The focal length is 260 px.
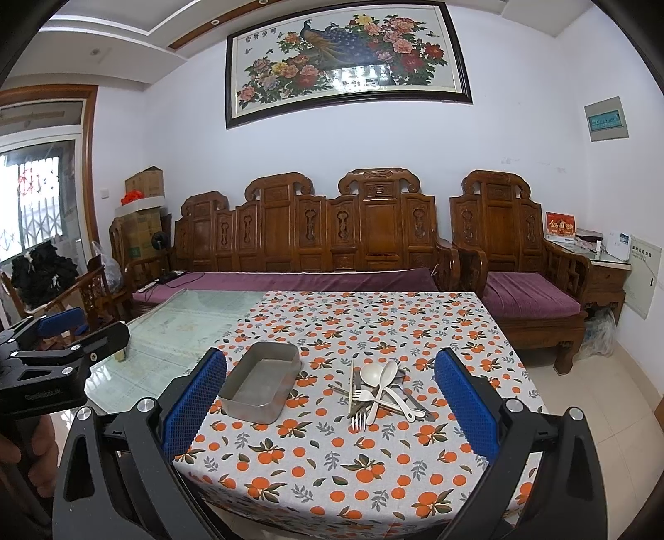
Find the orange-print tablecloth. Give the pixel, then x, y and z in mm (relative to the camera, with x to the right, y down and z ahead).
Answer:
[332,465], at (3, 294, 329)

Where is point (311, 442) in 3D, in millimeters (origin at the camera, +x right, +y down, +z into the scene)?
(-32, 280, 380)

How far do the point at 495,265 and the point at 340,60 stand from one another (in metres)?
1.76

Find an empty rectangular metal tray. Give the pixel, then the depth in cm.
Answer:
(262, 381), 54.0 cm

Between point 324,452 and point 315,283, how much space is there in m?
1.14

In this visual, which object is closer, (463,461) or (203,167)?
(463,461)

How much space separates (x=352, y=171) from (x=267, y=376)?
4.651ft

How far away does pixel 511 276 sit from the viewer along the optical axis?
4.137 feet

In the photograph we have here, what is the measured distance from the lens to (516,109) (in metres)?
1.12

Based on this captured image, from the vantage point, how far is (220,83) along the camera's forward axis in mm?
1533

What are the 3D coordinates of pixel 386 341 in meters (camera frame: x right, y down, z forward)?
(0.150, 0.164, 0.667)

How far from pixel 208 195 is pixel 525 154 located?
7.989 ft

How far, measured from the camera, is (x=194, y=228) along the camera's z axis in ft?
6.37

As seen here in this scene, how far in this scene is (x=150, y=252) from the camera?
178.1 cm

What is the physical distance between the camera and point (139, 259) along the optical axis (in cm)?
167.0

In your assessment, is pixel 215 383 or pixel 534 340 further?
pixel 534 340

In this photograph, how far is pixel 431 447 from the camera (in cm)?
33.7

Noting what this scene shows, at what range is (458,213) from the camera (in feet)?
4.74

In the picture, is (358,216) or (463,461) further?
(358,216)
